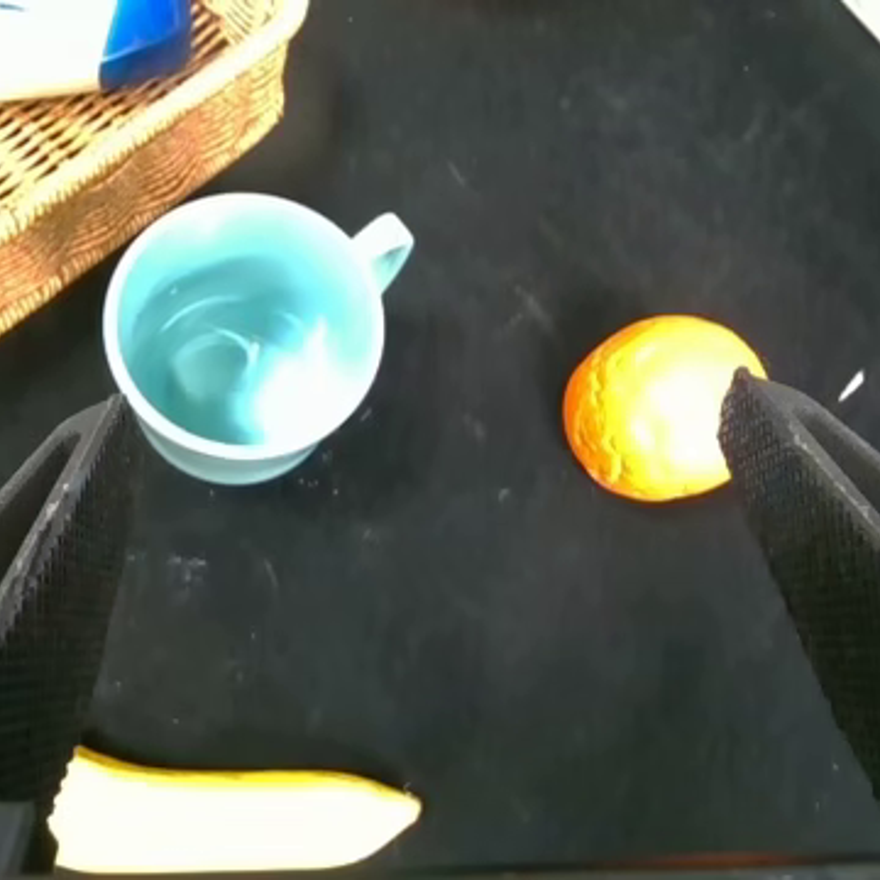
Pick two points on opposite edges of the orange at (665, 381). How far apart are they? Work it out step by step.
Actual size: about 7.1 cm
Opposite edges: (625, 496), (689, 316)
Apparent size = sqrt((689 - 625)^2 + (496 - 316)^2) = 191 px
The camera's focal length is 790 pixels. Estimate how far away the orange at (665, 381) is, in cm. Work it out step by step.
Depth = focal length * actual size / apparent size = 790 * 7.1 / 191 = 29.4 cm
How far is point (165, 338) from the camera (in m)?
0.288
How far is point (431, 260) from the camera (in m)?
0.344
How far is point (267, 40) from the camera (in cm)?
27.4
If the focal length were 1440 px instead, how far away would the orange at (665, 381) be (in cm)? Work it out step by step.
Depth = focal length * actual size / apparent size = 1440 * 7.1 / 191 = 53.5 cm
